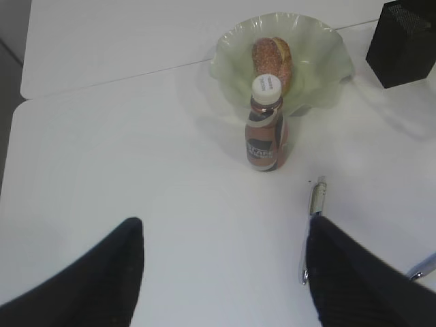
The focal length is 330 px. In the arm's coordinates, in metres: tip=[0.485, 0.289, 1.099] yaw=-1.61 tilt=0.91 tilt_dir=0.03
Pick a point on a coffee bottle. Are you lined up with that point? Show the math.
Coffee bottle: pixel (267, 129)
Where the gripper would land if lowered vertically: (246, 319)
Error right in the image: about 0.035 m
Error up in the image: about 0.197 m
Image right, in the arm's axes = (cos(yaw), sin(yaw)) = (cos(-1.61), sin(-1.61)) = (-0.039, -0.999)
Image up, in the arm's axes = (-sin(yaw), cos(yaw)) = (0.999, -0.039)
Move = error right * image right + error up * image up = 0.035 * (-0.039, -0.999) + 0.197 * (0.999, -0.039) = (0.195, -0.043) m
Target = tip + move = (0.485, 0.289) + (0.195, -0.043) = (0.680, 0.246) m
Length of the move = sqrt(0.195^2 + (-0.043)^2) = 0.200 m
Lined up (within 0.02 m)? 0.200 >= 0.02, so no
